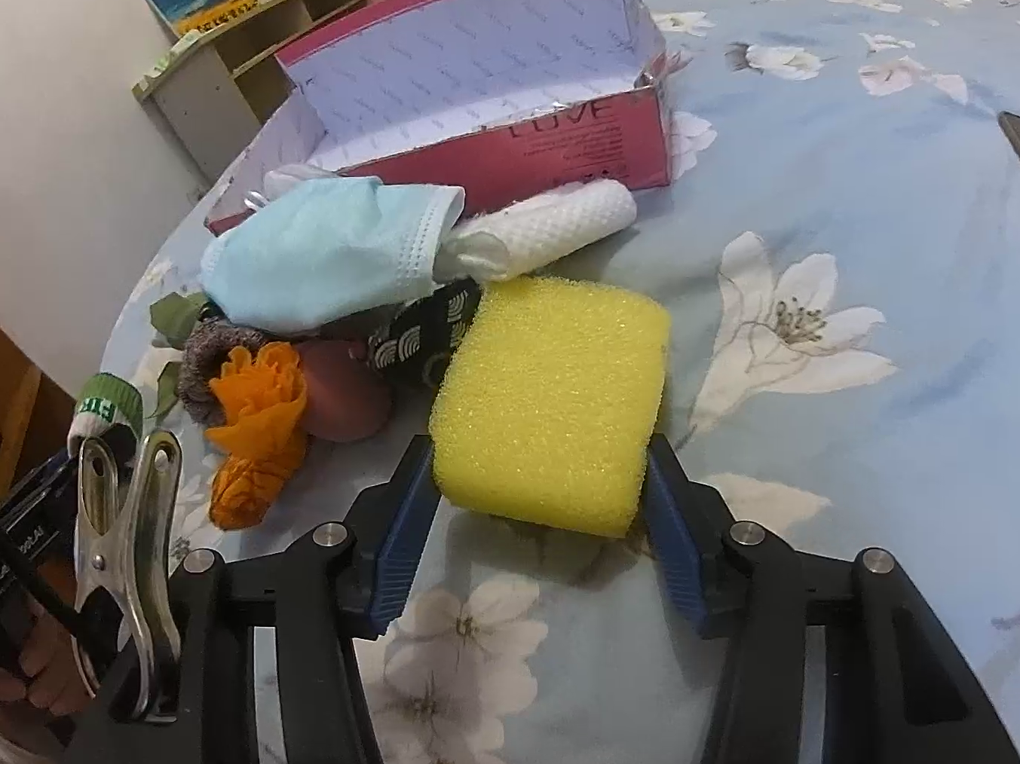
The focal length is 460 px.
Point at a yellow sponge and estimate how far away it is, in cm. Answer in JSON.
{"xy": [549, 393], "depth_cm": 11.8}
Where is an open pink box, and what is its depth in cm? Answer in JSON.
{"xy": [587, 152], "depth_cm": 19.1}
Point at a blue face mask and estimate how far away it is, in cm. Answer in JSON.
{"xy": [323, 258], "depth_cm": 13.7}
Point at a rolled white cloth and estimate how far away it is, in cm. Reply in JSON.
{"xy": [549, 227], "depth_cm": 15.0}
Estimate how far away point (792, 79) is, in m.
0.22
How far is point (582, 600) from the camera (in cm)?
10.9
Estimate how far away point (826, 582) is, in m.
0.06
